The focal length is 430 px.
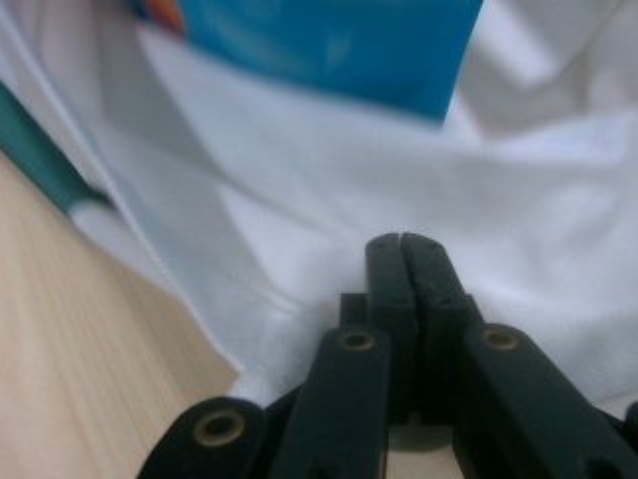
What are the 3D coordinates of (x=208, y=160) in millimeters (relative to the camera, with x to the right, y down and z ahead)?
(-34, -25, 139)

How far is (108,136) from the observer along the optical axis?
0.143 metres

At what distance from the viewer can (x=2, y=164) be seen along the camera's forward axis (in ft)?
0.493

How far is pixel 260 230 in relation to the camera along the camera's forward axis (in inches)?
5.16

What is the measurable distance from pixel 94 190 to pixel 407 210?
0.316 feet

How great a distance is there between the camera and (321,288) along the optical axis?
0.120 m

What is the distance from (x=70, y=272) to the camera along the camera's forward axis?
143 mm

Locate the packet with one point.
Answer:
[337,40]

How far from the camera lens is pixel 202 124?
0.456 ft

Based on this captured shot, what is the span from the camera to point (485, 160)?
0.138 meters

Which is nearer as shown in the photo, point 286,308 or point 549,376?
point 549,376

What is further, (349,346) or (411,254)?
(411,254)

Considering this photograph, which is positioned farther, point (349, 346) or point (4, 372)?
point (4, 372)

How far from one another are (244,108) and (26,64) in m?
0.070

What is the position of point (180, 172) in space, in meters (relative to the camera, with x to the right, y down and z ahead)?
(-0.042, -0.021, 0.139)

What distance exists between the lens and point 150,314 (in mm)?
139

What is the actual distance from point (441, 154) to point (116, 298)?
111 mm

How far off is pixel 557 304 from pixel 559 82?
8.8 cm

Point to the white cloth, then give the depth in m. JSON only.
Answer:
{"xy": [579, 200], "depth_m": 0.139}
